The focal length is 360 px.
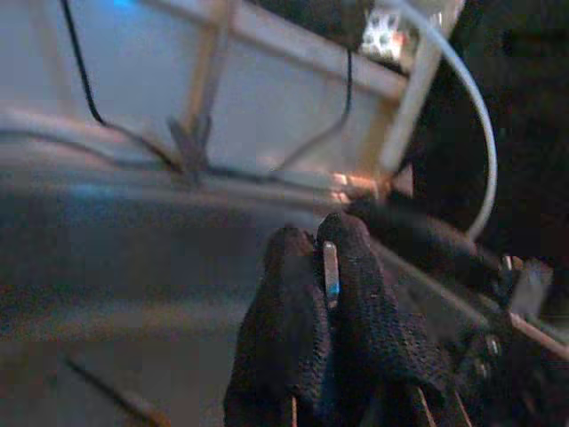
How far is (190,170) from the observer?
1.511ft

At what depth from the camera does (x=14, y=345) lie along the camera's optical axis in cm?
34.9

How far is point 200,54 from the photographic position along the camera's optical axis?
46.6 cm

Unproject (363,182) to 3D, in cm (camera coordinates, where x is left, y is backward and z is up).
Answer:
(-15.1, -70.9, 6.7)

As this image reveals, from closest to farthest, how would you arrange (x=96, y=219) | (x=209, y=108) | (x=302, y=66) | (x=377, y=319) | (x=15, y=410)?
(x=377, y=319) → (x=15, y=410) → (x=96, y=219) → (x=209, y=108) → (x=302, y=66)

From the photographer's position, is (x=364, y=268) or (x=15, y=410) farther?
(x=15, y=410)

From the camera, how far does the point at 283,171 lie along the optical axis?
0.613 metres

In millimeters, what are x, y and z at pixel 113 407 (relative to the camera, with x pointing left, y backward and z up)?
(171, -354, -188)

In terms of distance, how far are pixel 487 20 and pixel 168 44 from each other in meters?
0.420

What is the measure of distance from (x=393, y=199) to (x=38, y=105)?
0.497 metres

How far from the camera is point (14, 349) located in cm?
34.8

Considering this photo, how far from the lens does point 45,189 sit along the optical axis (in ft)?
1.147

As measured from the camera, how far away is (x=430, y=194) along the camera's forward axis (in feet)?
1.733

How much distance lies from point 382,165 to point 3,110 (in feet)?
1.721

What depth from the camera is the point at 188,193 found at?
1.472 feet

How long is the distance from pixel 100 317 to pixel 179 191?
0.569 ft

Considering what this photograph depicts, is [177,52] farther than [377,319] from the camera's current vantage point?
Yes

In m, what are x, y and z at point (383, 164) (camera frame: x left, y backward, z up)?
(-0.165, -0.609, 0.090)

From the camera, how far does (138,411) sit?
0.357 m

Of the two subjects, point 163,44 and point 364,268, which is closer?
point 364,268

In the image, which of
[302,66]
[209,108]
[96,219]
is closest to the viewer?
[96,219]

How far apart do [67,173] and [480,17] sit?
55.7 cm

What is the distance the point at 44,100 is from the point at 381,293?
0.477m
